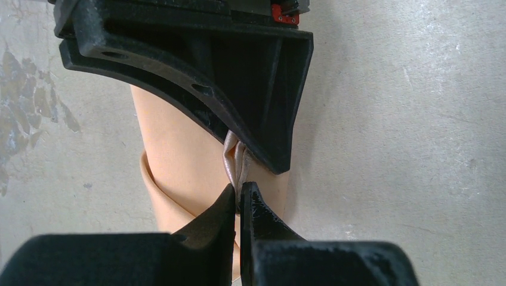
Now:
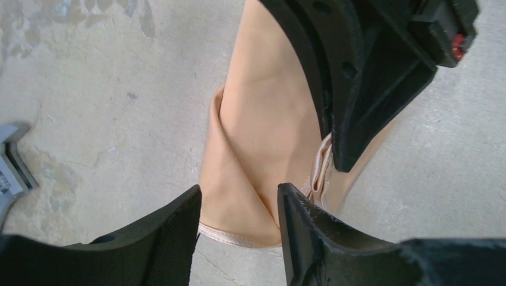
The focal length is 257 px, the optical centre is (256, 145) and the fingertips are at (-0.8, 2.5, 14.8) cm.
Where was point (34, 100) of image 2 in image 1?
[25, 225]
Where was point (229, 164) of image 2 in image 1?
[173, 210]
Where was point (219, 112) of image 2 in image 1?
[148, 167]
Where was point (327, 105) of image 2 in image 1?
[209, 122]
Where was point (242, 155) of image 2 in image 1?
[178, 196]
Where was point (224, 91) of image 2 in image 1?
[145, 148]
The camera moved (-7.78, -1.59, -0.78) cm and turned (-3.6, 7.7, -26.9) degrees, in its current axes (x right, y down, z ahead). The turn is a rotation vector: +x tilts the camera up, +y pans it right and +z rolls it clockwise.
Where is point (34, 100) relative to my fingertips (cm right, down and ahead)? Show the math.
Match in image 1: (25, 225)
Lens distortion: small
With the camera's turn undone = (25, 225) rotated by (3.6, -7.7, 26.9) degrees = (-54, 81)
Shift in x = -54 - 34 = -88 px
Pixels from centre = -54 - 256 = -310 px
Depth = (focal length × move right - pixels from centre × move ahead) / shift = (257 × (-7.78) - (-310) × (-0.78)) / (-88) = (-1999.46 - 241.8) / (-88) = -2241.26 / (-88) = 25.5 cm
Right of the camera ≈ -22.3 cm
Down from the camera ≈ -4.5 cm
Offset = (right, down, depth) - fingertips = (-22.3, -4.5, 25.5) - (-0.8, 2.5, 14.8) = (-21.5, -7.0, 10.7) cm
If I closed now, would that point be between the fingertips? no
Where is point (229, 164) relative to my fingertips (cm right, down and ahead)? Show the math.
Match in image 1: (173, 210)
Lens distortion: small
With the camera's turn undone = (173, 210) rotated by (3.6, -7.7, 26.9) degrees = (117, 142)
Shift in x = 117 - 229 = -112 px
Pixels from centre = 117 - 256 = -139 px
Depth = (focal length × move right - pixels from centre × move ahead) / shift = (257 × (-7.78) - (-139) × (-0.78)) / (-112) = (-1999.46 - 108.42) / (-112) = -2107.88 / (-112) = 18.8 cm
Right of the camera = (x - centre x) × depth / focal length = (229 - 256) × 18.8 / 257 = -2.0 cm
Down from the camera = (y - centre y) × depth / focal length = (164 - 145) × 18.8 / 257 = 1.4 cm
Offset = (right, down, depth) - fingertips = (-2.0, 1.4, 18.8) - (-0.8, 2.5, 14.8) = (-1.2, -1.1, 4.0) cm
If I closed now, would that point be between the fingertips? no
